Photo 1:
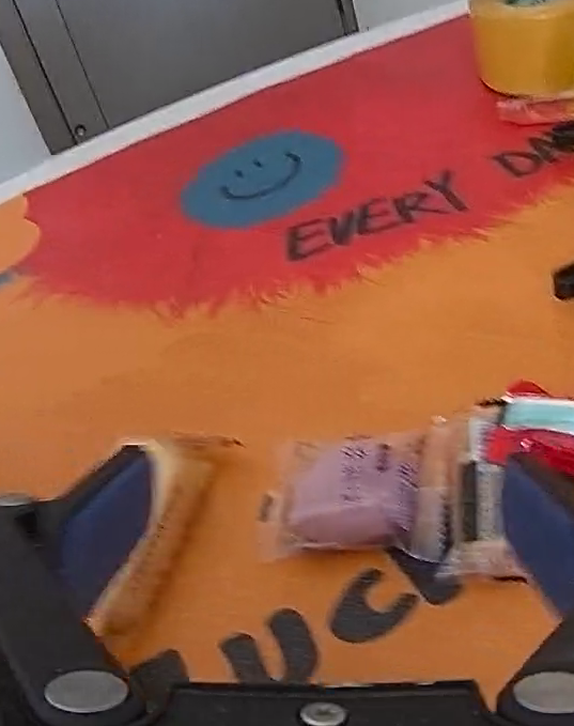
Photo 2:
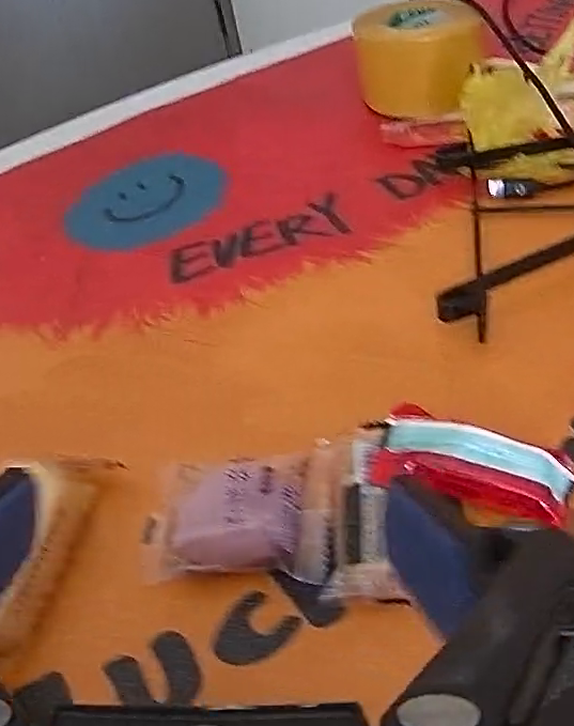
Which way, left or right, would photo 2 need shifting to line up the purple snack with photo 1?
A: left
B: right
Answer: B
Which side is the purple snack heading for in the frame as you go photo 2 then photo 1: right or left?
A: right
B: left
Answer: A
